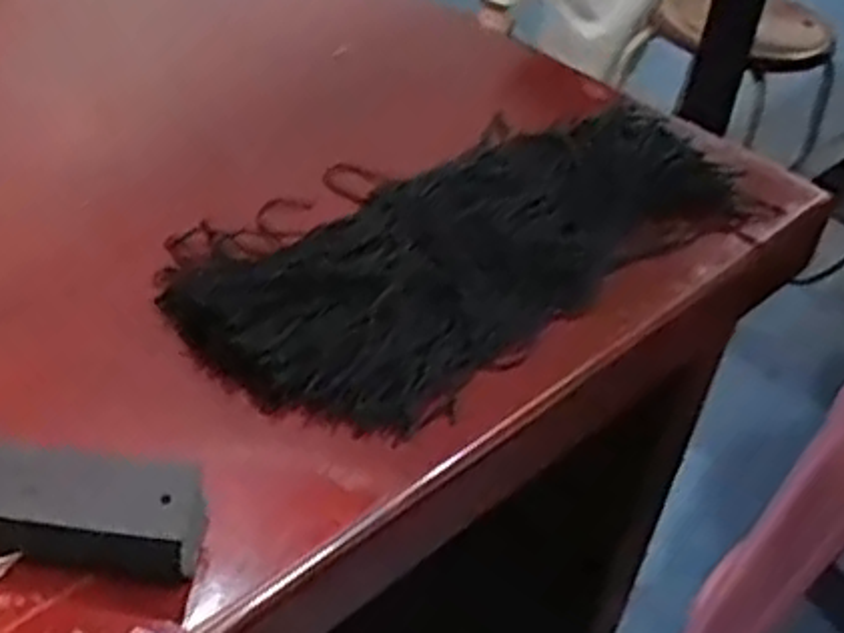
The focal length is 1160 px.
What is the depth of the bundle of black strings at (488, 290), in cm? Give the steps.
Edges: (201, 366), (737, 170)
Physical size ≈ 27.1 cm
Size in pixels = √((737 - 201)² + (366 - 170)²) = 571 px
Distance = focal length × physical size / size in pixels = 1160 × 27.1 / 571 = 55.1 cm
